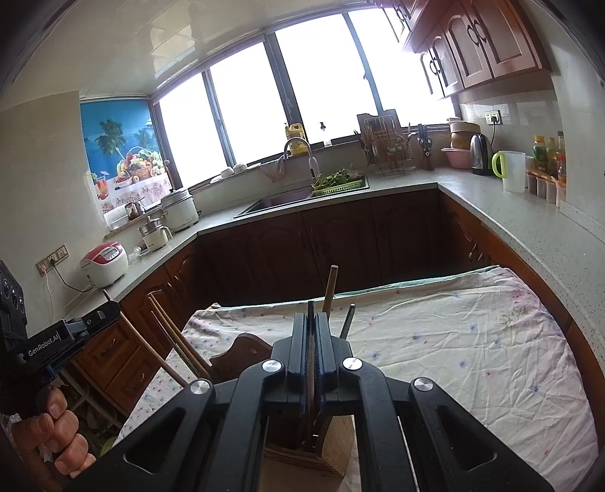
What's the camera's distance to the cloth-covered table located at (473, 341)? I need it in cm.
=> Around 28.5 cm.
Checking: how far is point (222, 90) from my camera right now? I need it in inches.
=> Around 62.2 in.
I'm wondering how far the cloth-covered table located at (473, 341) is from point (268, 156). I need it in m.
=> Around 1.893 m.
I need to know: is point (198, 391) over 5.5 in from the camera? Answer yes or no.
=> No.
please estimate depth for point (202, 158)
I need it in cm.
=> Around 191.8 cm.
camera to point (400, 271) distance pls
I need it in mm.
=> Around 1240 mm.
